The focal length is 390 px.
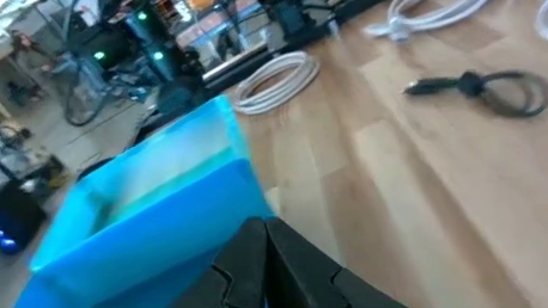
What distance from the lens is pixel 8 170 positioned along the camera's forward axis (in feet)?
11.745

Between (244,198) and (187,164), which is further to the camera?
(187,164)

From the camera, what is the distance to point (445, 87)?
389 mm

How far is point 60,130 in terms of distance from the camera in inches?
185.13

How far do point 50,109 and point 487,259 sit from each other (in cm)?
539.2

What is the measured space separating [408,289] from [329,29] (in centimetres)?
54.8

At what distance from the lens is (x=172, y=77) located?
0.607m

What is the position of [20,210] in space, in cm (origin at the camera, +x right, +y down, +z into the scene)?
(-222.1, 49.5, 315.1)

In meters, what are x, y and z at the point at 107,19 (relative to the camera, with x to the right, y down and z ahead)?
(-0.237, -0.190, 0.534)

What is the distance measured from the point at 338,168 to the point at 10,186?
3.677 meters

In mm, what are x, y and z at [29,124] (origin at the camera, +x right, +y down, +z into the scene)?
(-2990, -363, 4451)

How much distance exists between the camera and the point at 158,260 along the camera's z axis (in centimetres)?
37.6

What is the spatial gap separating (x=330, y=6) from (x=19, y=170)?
424.3 centimetres

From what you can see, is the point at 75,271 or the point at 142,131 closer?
the point at 75,271

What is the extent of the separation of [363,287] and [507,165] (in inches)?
10.54

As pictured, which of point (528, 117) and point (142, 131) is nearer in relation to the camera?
point (528, 117)

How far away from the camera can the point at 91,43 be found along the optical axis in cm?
53.4

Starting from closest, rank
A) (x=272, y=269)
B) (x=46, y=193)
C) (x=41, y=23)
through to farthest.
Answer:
(x=272, y=269) < (x=46, y=193) < (x=41, y=23)

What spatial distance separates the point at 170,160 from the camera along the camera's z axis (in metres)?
0.596

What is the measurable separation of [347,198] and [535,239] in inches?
5.42

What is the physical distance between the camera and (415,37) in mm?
524

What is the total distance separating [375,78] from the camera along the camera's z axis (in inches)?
19.33

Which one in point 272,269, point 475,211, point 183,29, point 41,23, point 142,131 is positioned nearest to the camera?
point 272,269
